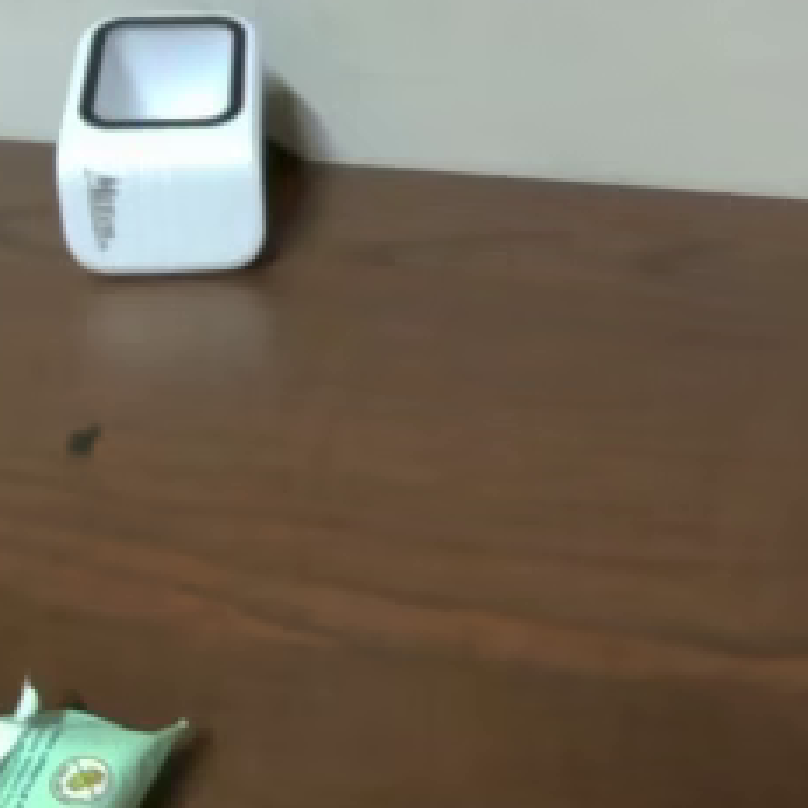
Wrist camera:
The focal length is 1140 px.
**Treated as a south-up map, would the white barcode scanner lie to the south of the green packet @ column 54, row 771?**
yes

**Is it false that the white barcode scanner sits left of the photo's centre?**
no

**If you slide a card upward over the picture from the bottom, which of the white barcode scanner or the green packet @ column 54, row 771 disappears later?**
the white barcode scanner

